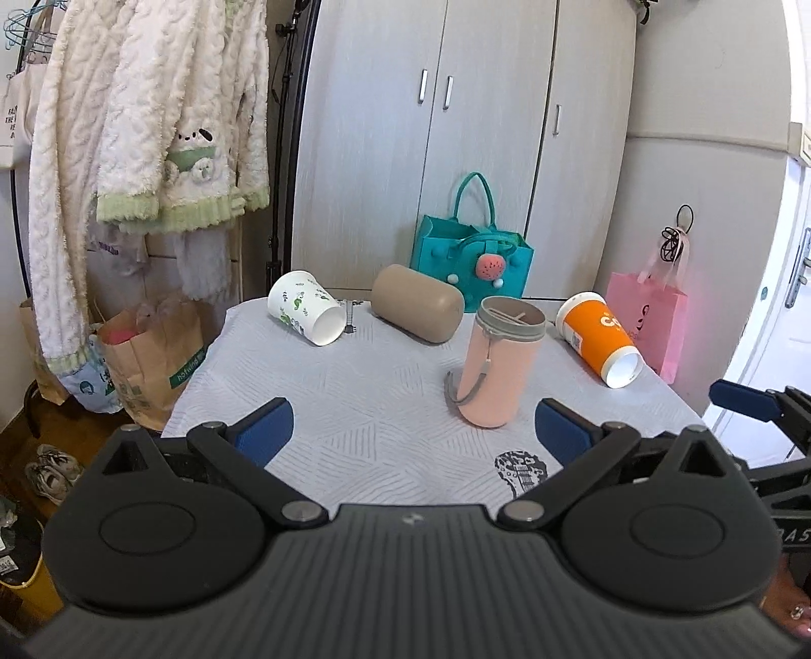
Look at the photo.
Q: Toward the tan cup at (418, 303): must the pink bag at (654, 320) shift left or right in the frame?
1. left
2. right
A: 1
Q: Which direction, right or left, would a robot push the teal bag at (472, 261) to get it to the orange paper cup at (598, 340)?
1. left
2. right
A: 2
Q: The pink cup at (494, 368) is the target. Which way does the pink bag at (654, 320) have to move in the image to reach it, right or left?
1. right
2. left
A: 2
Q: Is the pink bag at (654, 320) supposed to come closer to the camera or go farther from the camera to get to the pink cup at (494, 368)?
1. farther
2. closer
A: 2
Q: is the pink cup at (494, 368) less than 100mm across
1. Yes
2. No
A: 1
